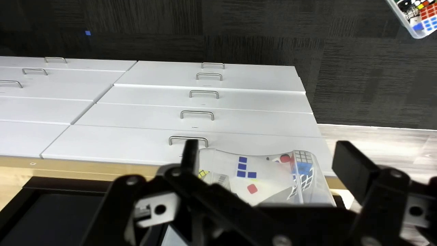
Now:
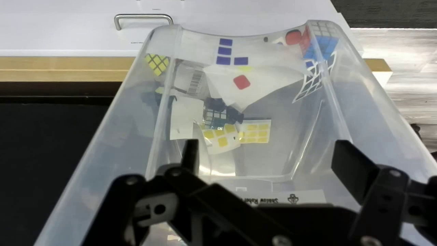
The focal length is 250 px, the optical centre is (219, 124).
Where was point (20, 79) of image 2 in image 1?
[105, 179]
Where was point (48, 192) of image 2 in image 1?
out of view
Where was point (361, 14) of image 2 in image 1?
[352, 115]
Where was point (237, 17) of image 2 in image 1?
[251, 138]
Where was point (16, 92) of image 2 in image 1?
[101, 188]
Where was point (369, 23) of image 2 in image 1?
[360, 122]
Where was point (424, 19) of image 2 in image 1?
[406, 121]
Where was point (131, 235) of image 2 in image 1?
on the gripper
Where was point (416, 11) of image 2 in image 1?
[398, 115]
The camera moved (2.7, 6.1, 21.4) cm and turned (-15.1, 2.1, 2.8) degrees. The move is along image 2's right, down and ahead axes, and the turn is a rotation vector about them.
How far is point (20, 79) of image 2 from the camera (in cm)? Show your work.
In image 1: (105, 179)
Lens distortion: small
Without the rotation = (105, 179) rotated by (15.1, -2.1, -2.8) degrees = (98, 118)
Shift in x = 98 - 20 = 78 px
Pixels from centre = 98 - 219 = -121 px
Depth = (focal length · move right - pixels from centre · move ahead) / shift = (250 · 2.7 - (-121) · 21.4) / 78 = (675 - (-2589.4)) / 78 = 3264.4 / 78 = 41.9 cm
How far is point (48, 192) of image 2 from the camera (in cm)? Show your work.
In image 1: out of view, so can't triangulate
Estimated depth ≈ 30.6 cm
